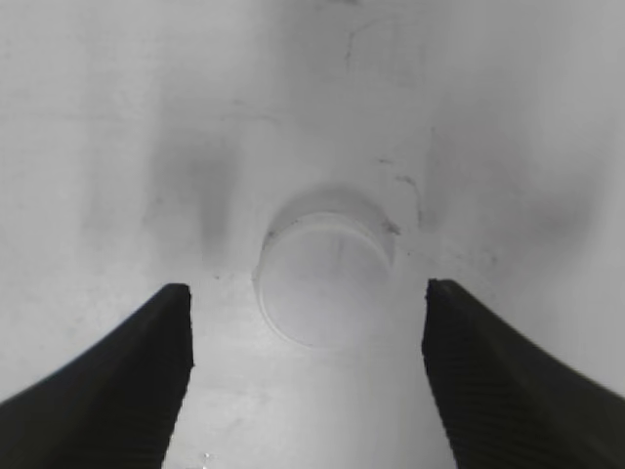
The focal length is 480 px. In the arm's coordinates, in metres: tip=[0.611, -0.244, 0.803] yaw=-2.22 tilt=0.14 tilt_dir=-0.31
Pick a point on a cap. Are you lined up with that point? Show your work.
Cap: at (324, 279)
Where the gripper would land: (312, 283)
Offset right in the image ~ 0.004 m
Offset up in the image ~ 0.002 m
Image right, in the arm's axes = (cos(yaw), sin(yaw)) = (cos(-2.22), sin(-2.22)) = (-0.605, -0.797)
Image up, in the arm's axes = (-sin(yaw), cos(yaw)) = (0.797, -0.605)
Move = offset right * image right + offset up * image up = 0.004 * (-0.605, -0.797) + 0.002 * (0.797, -0.605) = (-0.001, -0.004) m
Target = tip + move = (0.611, -0.244) + (-0.001, -0.004) = (0.610, -0.248) m
Length of the move = sqrt((-0.001)**2 + (-0.004)**2) = 0.004 m
Lined up (within 0.02 m)? 0.004 < 0.02, so yes
